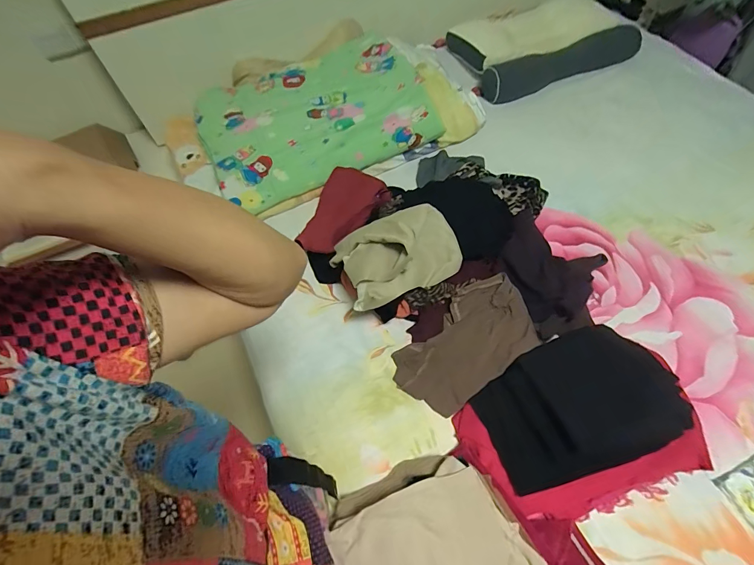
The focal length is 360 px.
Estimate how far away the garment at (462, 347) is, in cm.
77.3
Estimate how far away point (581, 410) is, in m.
0.591
